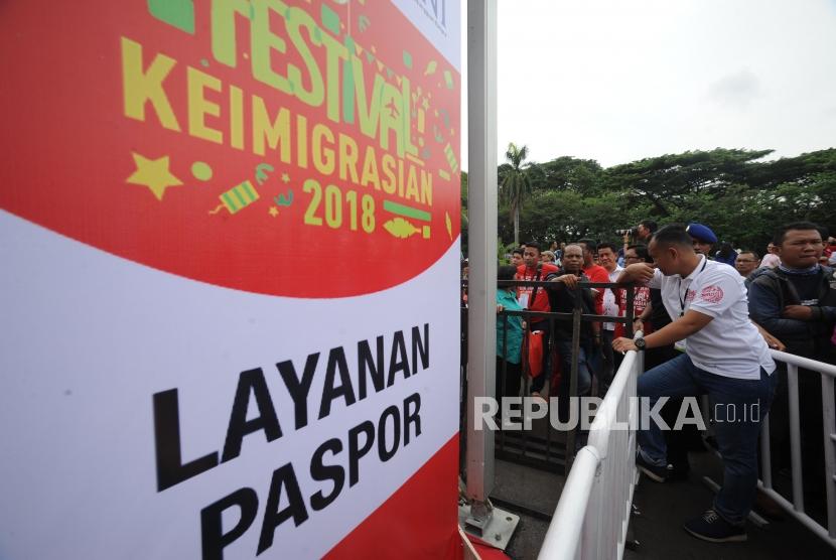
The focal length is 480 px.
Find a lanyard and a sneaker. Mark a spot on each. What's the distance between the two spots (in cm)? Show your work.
Lanyard: pixel (686, 289), depth ≈ 224.3 cm
Sneaker: pixel (714, 529), depth ≈ 212.3 cm
Offset in the image plane ≈ 105.5 cm
Depth offset = 224.3 - 212.3 = 12.0 cm
Distance = sqrt(offset in the image plane^2 + depth offset^2) = sqrt(105.5^2 + 12.0^2) = 106.2 cm
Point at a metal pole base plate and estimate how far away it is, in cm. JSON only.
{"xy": [490, 526], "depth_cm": 210.2}
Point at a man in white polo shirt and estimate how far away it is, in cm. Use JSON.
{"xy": [706, 370], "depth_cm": 214.8}
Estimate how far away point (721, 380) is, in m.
2.099
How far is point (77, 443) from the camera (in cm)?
77.7
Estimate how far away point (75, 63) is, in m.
0.764
